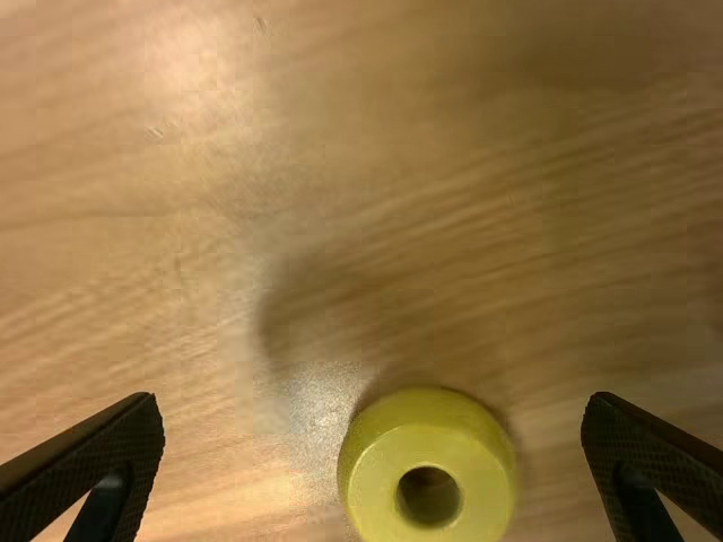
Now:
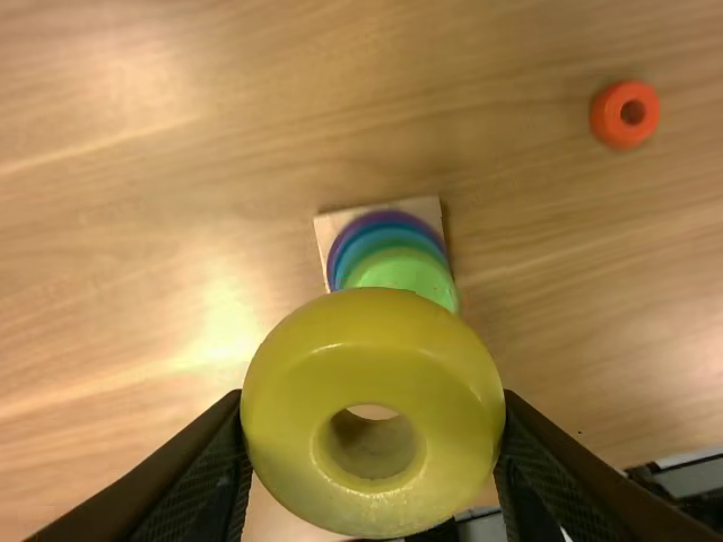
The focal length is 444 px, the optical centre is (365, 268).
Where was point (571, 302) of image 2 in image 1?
out of view
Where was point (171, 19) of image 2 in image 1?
out of view
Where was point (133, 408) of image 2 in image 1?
out of view
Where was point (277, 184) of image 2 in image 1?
out of view
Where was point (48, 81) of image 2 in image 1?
out of view
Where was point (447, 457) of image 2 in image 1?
moved
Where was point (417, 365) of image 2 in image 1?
moved
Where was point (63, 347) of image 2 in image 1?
hidden
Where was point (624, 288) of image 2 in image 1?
out of view
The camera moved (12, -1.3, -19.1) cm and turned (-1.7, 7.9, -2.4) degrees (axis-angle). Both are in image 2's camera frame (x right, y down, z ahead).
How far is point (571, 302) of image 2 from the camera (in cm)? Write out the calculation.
In image 1: out of view, so can't triangulate
Estimated depth ≈ 32.8 cm
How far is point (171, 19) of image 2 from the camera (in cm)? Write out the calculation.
In image 1: out of view, so can't triangulate
Estimated depth ≈ 28.2 cm
